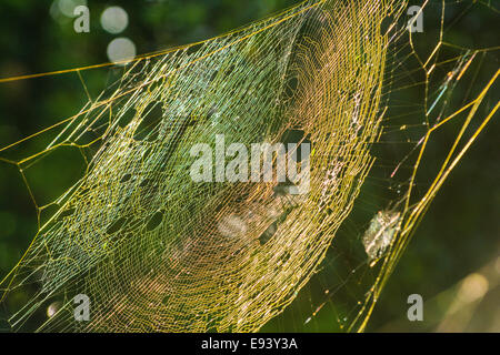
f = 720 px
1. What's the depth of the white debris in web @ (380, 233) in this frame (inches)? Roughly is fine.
Roughly 22 in.
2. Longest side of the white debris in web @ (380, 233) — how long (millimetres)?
Roughly 42 mm.
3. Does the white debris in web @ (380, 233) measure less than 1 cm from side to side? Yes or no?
No.
